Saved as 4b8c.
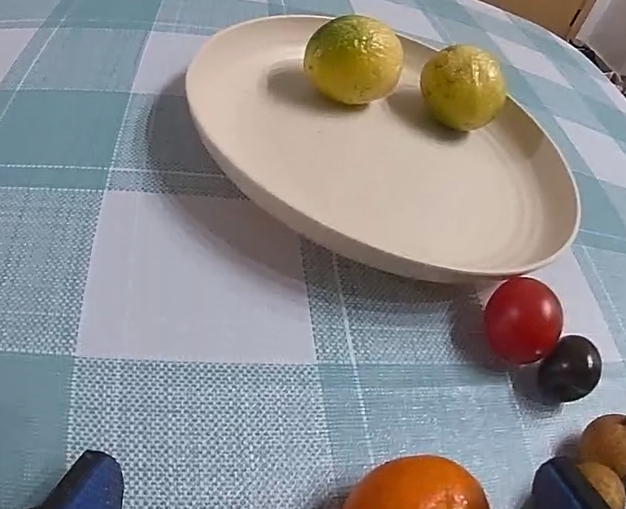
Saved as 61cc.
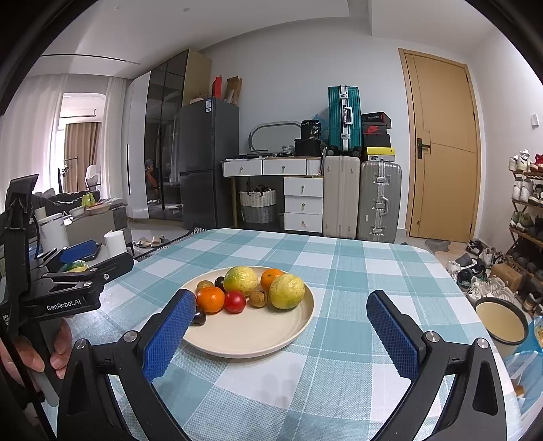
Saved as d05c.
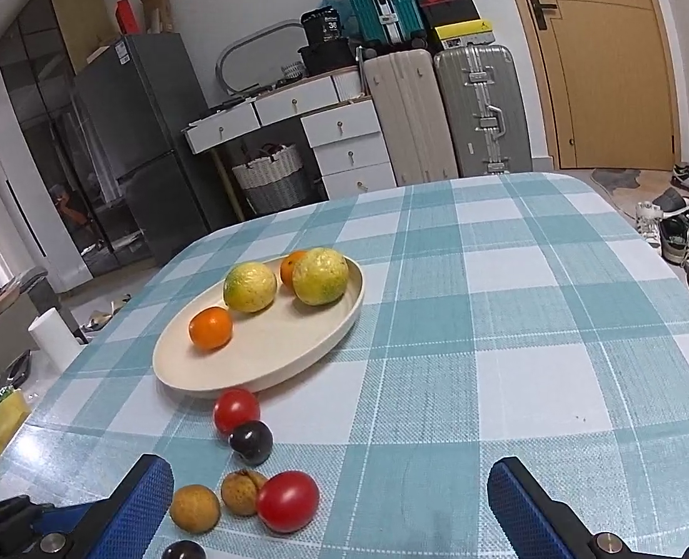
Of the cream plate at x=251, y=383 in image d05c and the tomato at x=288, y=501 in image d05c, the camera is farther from the cream plate.
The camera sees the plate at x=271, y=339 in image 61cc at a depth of 22.2cm.
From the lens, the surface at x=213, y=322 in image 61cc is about 24.7cm away.
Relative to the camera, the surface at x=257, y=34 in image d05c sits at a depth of 184.5cm.
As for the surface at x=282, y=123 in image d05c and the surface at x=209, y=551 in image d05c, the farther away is the surface at x=282, y=123 in image d05c.
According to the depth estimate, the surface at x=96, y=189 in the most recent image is 224.5cm from the camera.
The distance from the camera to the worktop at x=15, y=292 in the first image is 14.4cm.
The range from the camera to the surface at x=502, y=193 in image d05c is 48.2cm.
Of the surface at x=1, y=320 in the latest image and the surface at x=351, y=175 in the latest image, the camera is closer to the surface at x=1, y=320 in the latest image.
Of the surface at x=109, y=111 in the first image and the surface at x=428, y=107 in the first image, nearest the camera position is the surface at x=109, y=111 in the first image.
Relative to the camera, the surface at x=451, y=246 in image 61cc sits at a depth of 163.2cm.
